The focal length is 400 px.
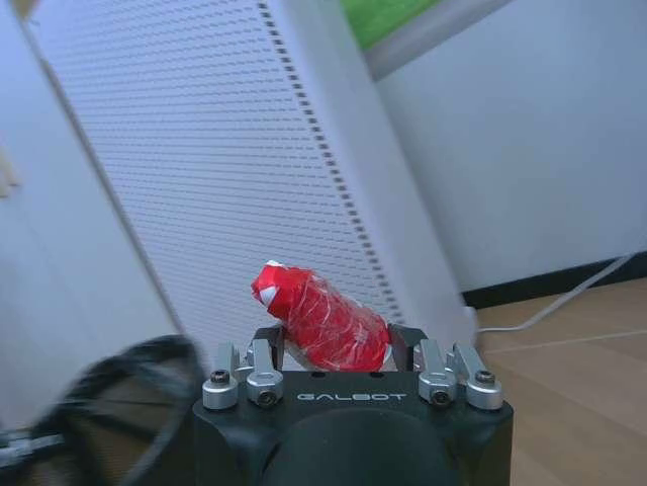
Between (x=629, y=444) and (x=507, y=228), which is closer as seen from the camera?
(x=629, y=444)

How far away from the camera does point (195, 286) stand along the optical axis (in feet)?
2.721

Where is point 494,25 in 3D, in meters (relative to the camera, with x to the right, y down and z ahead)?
(0.395, -0.496, 0.878)

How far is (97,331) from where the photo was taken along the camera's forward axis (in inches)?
44.76

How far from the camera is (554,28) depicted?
0.832m

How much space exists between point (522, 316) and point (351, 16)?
86.9 cm

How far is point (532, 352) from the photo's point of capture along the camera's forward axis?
83.6 cm

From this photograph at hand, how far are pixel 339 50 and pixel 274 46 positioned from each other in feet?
0.466

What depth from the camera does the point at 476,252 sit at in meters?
1.069

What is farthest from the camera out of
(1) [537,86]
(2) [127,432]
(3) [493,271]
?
(3) [493,271]

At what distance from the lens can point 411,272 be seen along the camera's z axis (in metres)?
0.662

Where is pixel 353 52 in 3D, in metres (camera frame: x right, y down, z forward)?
(0.065, -0.366, 0.741)

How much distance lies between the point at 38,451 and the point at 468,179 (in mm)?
985

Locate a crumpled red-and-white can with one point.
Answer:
[320,321]

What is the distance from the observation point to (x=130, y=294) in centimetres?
100.0

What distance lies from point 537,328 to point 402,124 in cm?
59.9

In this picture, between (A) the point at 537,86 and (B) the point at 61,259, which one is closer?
(A) the point at 537,86

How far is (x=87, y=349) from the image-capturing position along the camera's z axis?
1202 mm
